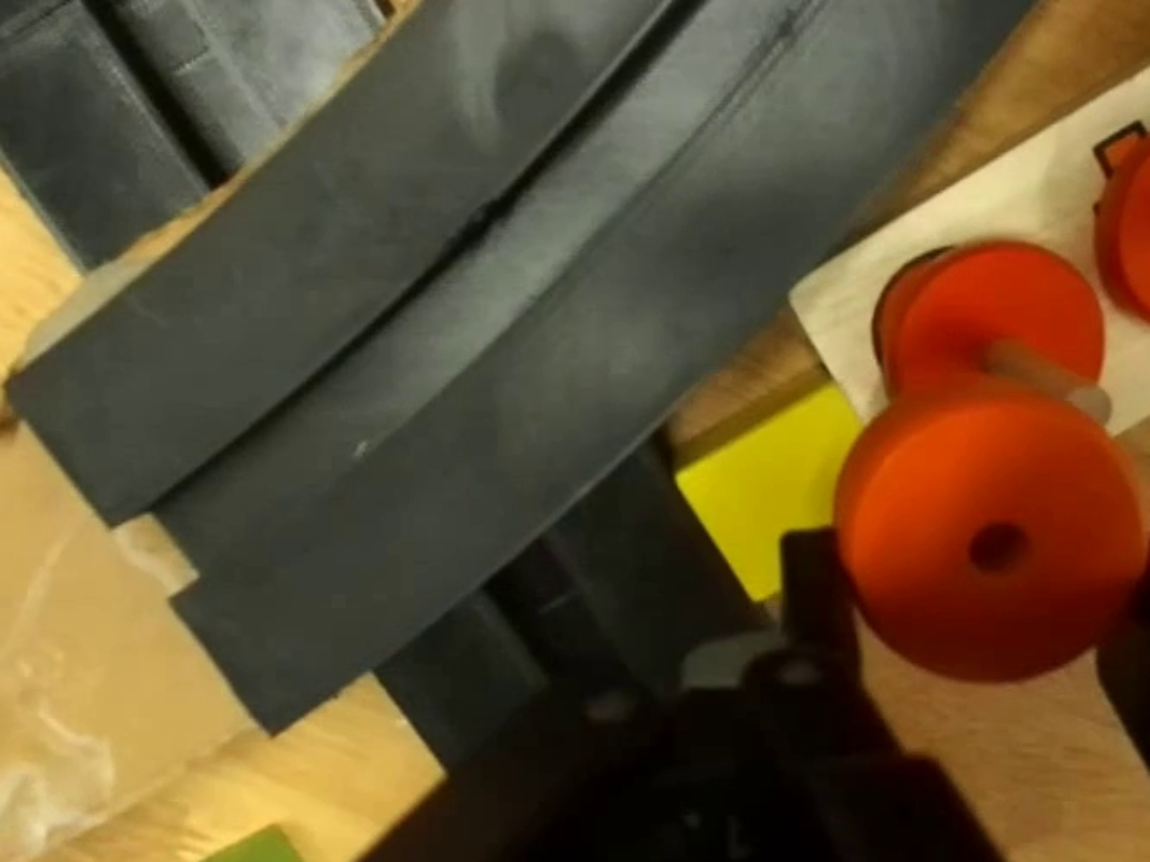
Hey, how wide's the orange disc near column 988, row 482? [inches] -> 1.5
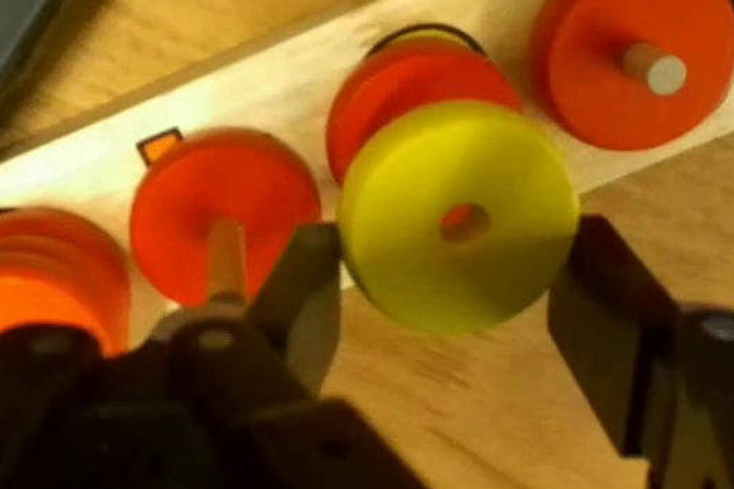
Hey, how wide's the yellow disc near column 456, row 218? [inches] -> 1.4
